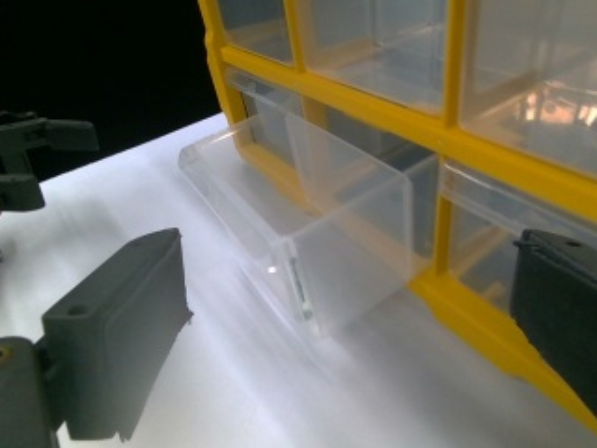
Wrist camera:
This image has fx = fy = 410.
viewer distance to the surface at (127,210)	15.7 inches
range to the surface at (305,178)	11.7 inches
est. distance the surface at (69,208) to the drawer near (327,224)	13.7 inches
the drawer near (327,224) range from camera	6.8 inches
